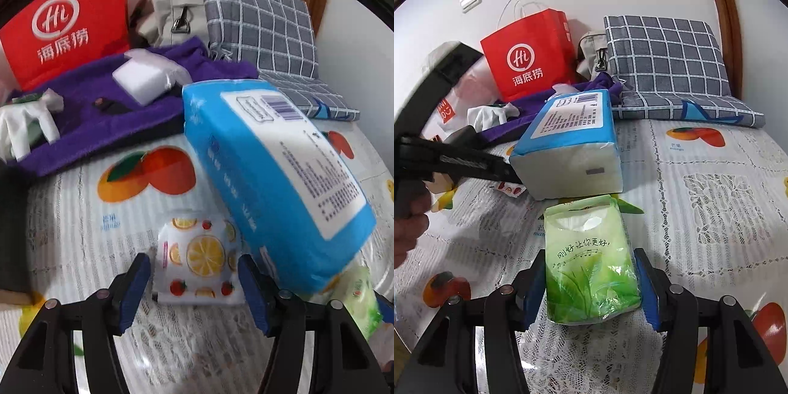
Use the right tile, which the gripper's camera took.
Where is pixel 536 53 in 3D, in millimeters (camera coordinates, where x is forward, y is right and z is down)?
(366, -142, -375)

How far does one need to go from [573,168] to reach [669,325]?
12.7 cm

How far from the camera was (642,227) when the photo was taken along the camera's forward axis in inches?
5.36

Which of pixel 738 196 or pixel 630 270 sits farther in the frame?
pixel 738 196

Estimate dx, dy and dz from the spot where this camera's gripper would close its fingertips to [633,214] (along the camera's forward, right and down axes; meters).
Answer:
(0.020, 0.032, -0.029)

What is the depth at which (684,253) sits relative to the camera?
114 millimetres

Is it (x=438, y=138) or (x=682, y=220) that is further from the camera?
(x=438, y=138)

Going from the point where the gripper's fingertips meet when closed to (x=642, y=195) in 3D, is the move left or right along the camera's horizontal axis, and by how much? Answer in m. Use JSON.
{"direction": "right", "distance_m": 0.043}

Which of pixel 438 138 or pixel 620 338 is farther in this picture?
pixel 438 138

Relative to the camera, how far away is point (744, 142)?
0.628ft

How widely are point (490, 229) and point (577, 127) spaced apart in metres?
0.128

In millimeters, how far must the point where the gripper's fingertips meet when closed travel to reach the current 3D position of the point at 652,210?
61

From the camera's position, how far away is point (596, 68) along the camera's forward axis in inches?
15.08

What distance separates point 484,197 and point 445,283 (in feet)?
0.382

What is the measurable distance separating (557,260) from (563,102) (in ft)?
0.635

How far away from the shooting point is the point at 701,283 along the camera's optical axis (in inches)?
3.76

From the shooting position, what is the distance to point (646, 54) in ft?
0.967

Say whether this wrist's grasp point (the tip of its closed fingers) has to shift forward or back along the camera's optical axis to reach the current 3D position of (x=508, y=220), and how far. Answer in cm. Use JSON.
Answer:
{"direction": "forward", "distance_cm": 4.1}

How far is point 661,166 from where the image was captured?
0.597ft

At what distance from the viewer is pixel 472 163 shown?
0.110m

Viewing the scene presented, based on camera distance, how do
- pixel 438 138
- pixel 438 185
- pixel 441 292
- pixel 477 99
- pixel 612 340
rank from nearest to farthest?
pixel 612 340
pixel 441 292
pixel 438 185
pixel 477 99
pixel 438 138

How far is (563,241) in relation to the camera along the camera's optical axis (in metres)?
0.109

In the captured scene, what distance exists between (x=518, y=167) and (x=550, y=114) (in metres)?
0.077

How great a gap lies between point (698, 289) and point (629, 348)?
5.7 centimetres

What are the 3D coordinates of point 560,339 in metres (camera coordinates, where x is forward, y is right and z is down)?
(0.089, -0.019, 0.087)

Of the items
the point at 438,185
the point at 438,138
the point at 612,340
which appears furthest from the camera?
the point at 438,138

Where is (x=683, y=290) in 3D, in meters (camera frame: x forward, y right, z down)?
(0.071, 0.043, 0.043)
